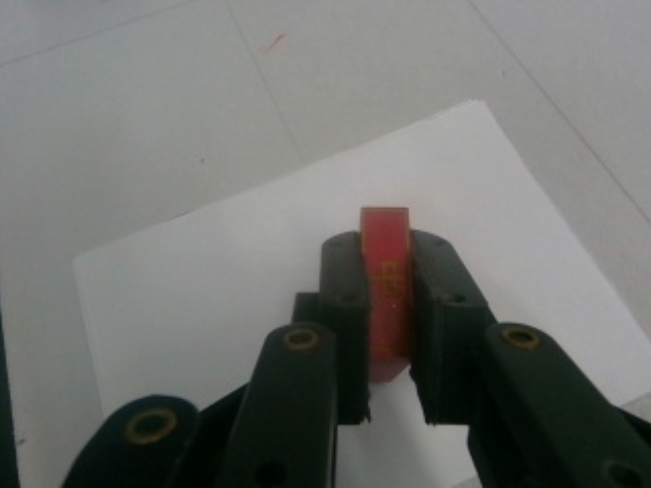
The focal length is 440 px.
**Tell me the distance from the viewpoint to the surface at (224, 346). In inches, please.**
5.2 inches from the camera.

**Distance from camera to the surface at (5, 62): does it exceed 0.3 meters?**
no

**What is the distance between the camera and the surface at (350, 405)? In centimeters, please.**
Looks like 7.9 centimeters.

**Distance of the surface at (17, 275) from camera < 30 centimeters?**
yes

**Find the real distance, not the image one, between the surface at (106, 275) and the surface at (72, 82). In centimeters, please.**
Close to 8.7 centimeters.

